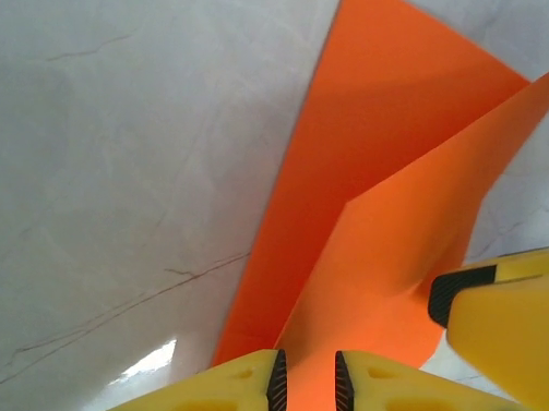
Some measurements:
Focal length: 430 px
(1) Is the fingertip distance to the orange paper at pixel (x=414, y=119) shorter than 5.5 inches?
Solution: Yes.
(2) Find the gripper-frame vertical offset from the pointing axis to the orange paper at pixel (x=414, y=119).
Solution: 1.5 inches up.
